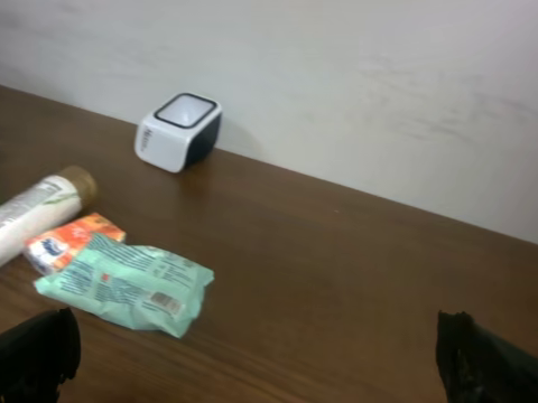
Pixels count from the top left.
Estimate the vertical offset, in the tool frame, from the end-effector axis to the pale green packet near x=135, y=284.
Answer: 111 mm down
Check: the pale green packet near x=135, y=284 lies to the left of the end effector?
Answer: yes
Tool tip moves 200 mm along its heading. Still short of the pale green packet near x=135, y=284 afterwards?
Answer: no
